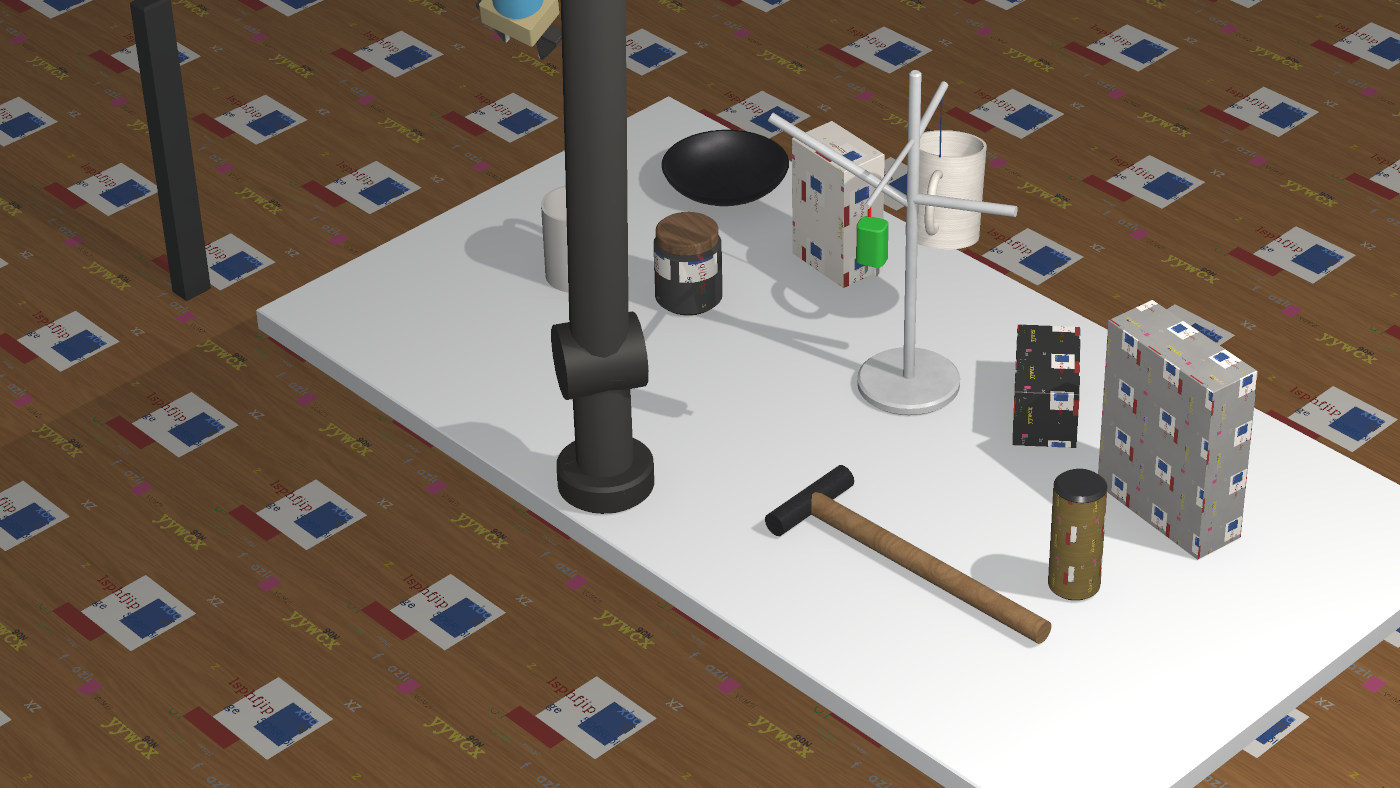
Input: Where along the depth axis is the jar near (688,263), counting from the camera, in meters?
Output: I'd say 3.56m.
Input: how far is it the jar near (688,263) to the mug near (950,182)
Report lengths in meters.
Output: Approximately 0.33m.
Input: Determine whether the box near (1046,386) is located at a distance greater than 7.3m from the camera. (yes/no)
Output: No
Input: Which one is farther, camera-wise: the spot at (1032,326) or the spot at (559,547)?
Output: The spot at (559,547) sits farther back.
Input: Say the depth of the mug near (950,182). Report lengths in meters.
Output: Roughly 3.42m.
